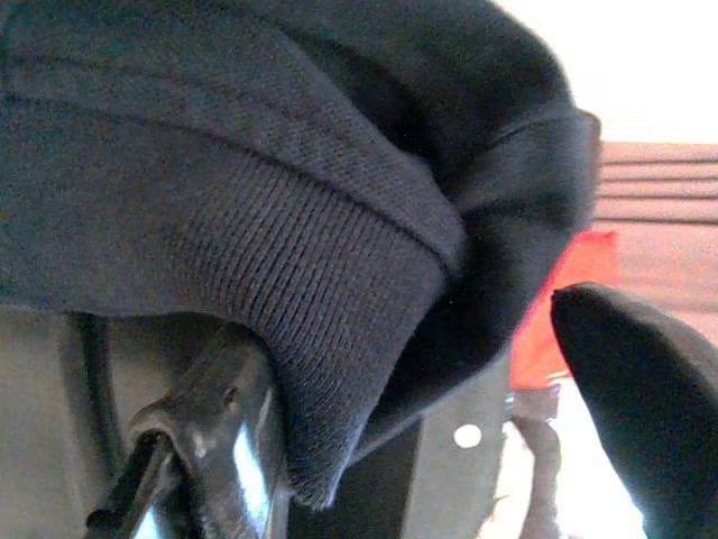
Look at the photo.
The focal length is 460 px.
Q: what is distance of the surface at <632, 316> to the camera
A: approximately 0.08 meters
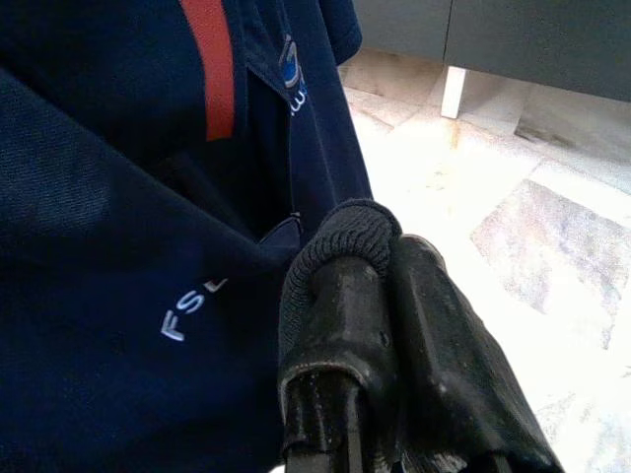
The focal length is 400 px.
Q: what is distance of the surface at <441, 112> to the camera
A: approximately 1.02 meters
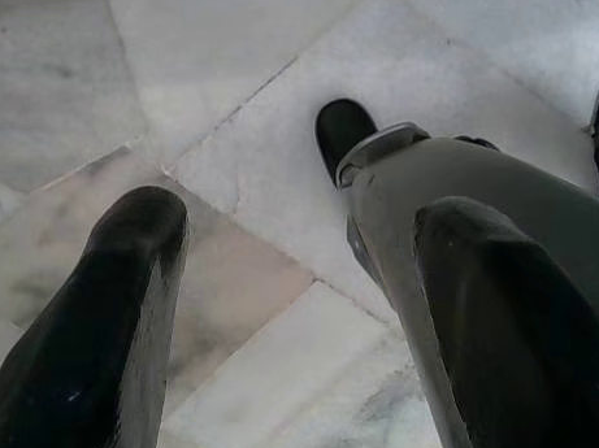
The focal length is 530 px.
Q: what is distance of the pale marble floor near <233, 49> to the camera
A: approximately 0.60 meters
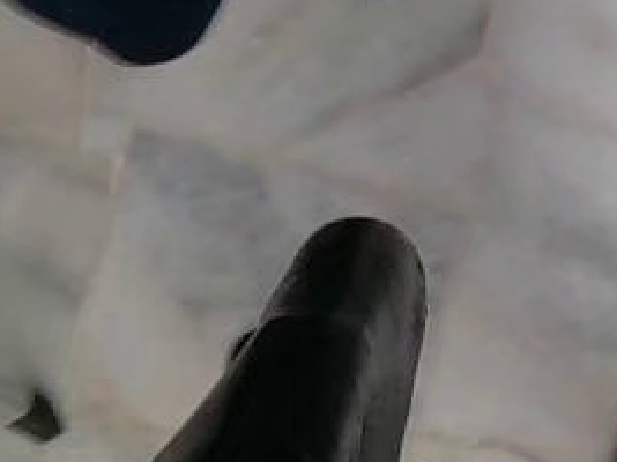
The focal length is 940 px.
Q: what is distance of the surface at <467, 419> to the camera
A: approximately 0.63 meters
